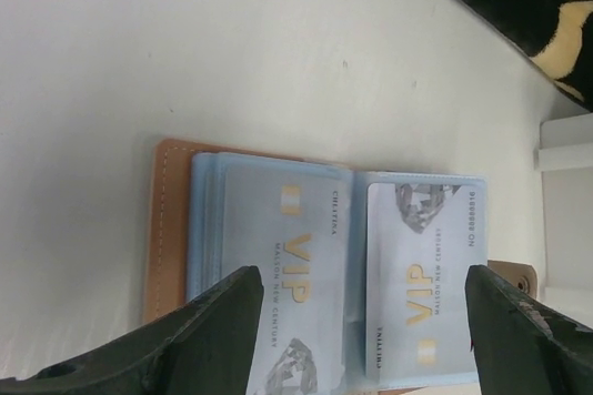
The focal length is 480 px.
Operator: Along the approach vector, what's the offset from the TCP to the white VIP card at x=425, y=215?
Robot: 5.4 centimeters along the approach axis.
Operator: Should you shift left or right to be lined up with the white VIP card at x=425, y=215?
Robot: Looks like right.
